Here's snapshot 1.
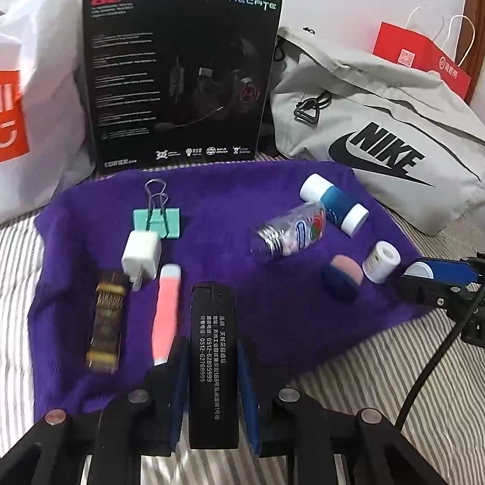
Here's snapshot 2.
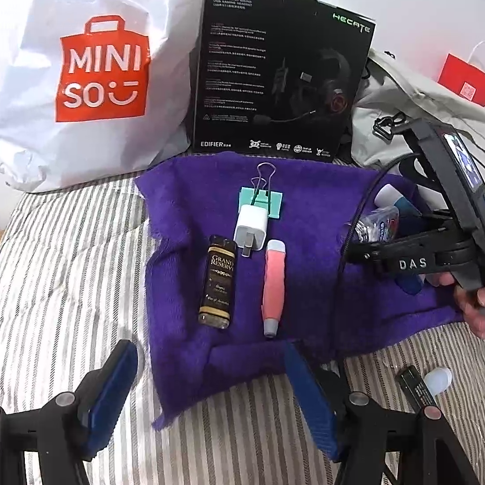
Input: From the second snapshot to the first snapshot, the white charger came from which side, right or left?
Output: Right.
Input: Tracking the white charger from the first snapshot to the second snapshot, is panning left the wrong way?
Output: Yes.
